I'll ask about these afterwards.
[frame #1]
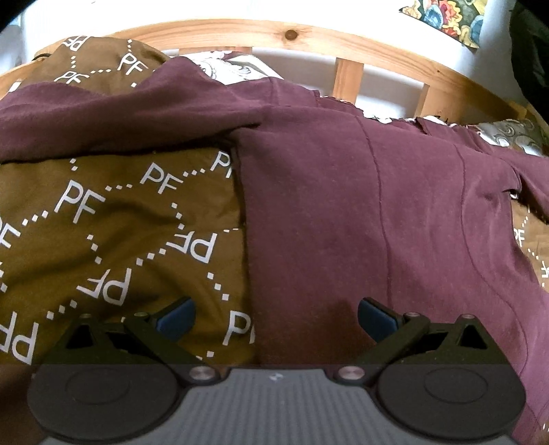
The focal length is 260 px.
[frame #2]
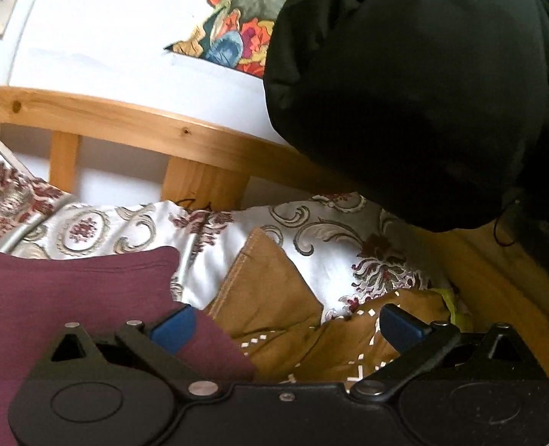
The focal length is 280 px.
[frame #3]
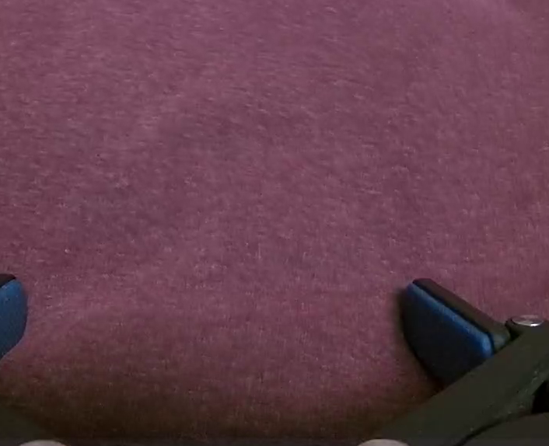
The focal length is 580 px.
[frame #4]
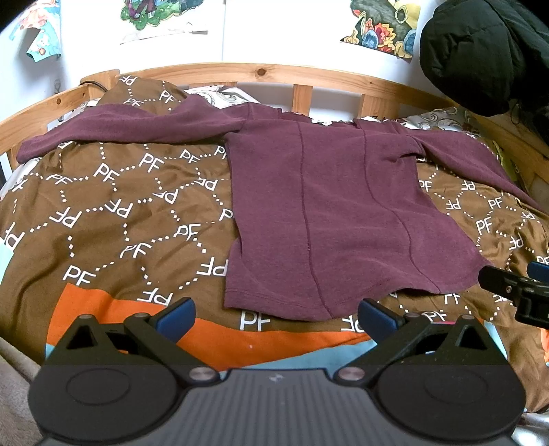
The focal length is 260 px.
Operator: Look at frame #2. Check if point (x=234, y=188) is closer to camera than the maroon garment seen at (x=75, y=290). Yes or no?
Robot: No.
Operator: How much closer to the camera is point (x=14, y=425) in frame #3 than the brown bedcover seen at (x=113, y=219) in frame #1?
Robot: 92 millimetres.
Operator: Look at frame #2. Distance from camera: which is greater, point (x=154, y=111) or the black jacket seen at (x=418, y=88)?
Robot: Point (x=154, y=111).
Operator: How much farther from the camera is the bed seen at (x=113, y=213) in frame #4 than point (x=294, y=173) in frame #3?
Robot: 110 millimetres.
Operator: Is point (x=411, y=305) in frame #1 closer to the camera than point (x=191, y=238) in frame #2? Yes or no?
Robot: Yes.
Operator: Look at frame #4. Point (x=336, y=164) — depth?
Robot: 414 millimetres.
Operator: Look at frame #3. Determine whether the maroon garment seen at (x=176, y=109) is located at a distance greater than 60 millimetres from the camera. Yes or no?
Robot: Yes.
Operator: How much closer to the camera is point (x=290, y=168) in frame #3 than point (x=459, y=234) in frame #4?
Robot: 182 millimetres.
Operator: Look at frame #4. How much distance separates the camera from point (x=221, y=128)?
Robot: 407 millimetres.
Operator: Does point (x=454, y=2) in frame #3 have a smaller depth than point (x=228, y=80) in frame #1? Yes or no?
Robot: Yes.
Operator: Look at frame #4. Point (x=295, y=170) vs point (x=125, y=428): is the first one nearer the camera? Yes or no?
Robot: No.
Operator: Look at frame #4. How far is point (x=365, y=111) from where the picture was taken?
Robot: 606 millimetres.
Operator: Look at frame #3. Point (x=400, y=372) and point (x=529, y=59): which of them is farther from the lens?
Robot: Point (x=529, y=59).
